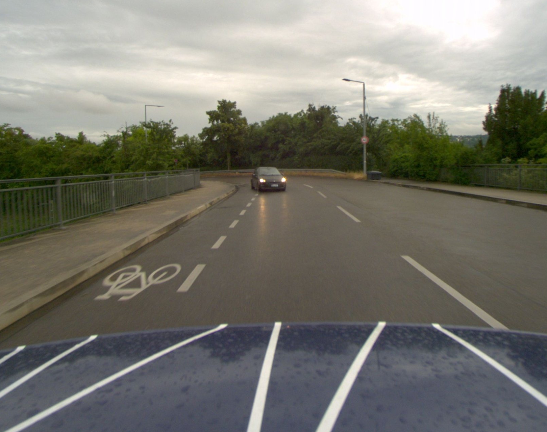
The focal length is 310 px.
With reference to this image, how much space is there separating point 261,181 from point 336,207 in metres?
7.26

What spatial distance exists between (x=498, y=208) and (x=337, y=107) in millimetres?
30952

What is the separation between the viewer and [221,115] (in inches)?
1593

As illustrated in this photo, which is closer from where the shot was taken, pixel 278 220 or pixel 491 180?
pixel 278 220

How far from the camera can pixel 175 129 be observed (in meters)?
26.3

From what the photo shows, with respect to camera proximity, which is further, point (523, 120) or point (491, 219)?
point (523, 120)

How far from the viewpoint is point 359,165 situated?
96.8 feet

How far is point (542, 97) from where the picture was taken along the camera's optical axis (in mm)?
19471

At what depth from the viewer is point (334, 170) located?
30.2 metres

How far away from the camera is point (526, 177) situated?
15.4m

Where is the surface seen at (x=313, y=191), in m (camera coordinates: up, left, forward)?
(1.44, -2.35, 17.75)

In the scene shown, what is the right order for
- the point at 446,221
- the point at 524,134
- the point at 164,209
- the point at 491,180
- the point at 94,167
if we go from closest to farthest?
1. the point at 446,221
2. the point at 164,209
3. the point at 491,180
4. the point at 524,134
5. the point at 94,167

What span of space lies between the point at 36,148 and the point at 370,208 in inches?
1320

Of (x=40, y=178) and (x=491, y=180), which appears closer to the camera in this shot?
(x=491, y=180)

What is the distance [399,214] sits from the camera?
985cm

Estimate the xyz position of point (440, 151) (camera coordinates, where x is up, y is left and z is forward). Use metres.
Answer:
(4.24, -10.97, 19.57)

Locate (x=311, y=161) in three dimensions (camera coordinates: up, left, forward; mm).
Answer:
(6593, -4677, 36698)

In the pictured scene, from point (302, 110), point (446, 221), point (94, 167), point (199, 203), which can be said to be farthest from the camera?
point (302, 110)

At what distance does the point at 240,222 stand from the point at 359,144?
21702mm

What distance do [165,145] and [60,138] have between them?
665 inches

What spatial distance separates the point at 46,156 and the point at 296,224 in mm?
34470

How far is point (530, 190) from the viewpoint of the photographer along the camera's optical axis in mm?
13581

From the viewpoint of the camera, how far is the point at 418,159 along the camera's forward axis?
22.5 metres
